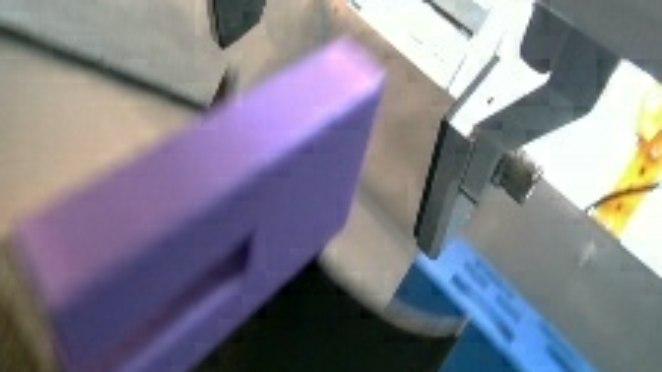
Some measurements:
Before I go further, how long is the block @ [143, 270] (millimeters)? Just the number. 97
Need depth of the block @ [143, 270] from the camera. (Unit: millimeters) Just the number. 96
